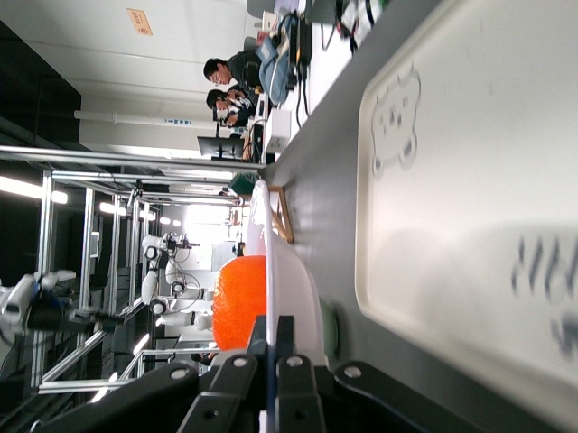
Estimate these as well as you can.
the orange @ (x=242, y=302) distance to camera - 20.3 centimeters.
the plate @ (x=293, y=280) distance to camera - 17.8 centimeters.
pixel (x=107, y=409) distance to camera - 9.6 centimeters.
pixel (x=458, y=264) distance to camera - 24.9 centimeters.
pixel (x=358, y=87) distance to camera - 48.9 centimeters.
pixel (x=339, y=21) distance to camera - 54.6 centimeters.
